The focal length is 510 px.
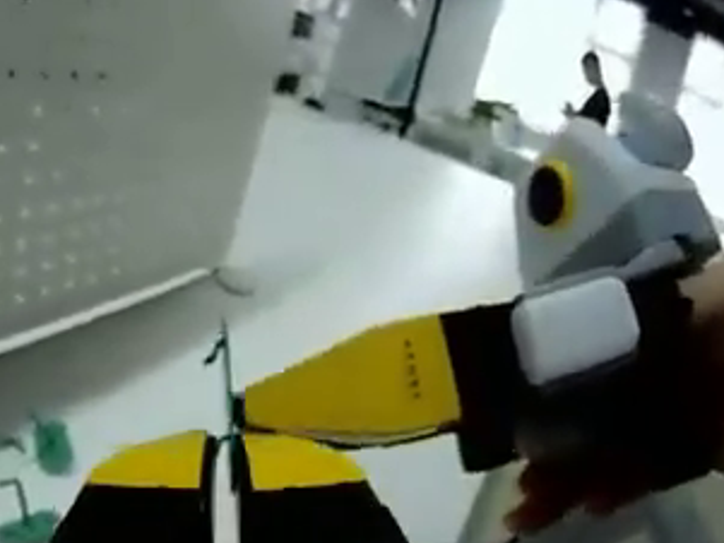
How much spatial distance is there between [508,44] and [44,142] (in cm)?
531.1

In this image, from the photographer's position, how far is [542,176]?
0.19 meters

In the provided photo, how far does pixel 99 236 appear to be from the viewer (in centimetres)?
38.7

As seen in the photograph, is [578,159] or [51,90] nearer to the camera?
[578,159]

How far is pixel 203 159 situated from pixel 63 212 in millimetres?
166

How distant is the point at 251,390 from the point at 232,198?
46.9cm

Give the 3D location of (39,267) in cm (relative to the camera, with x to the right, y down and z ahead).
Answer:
(-24.6, 0.4, 34.0)

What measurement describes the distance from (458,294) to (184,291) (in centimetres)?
43.3

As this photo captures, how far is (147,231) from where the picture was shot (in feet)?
1.46

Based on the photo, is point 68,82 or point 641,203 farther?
point 68,82

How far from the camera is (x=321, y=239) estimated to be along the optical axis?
2.642 feet

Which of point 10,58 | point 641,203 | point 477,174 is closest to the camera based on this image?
point 641,203

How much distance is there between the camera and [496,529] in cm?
37.5

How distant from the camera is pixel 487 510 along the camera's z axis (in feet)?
1.32

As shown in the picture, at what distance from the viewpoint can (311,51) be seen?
448.7cm

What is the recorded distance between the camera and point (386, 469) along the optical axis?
41.4 centimetres

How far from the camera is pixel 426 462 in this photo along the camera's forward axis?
43.8 cm

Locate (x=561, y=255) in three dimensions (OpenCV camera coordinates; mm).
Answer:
(75, -3, 180)

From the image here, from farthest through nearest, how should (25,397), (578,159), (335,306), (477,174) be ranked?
(477,174) > (335,306) > (25,397) > (578,159)

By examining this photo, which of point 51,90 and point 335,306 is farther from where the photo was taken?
point 335,306

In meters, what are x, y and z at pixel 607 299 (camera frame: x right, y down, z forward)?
(0.061, 0.009, 0.116)

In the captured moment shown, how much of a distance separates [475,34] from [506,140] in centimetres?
196.4

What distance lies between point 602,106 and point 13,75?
4.03 meters
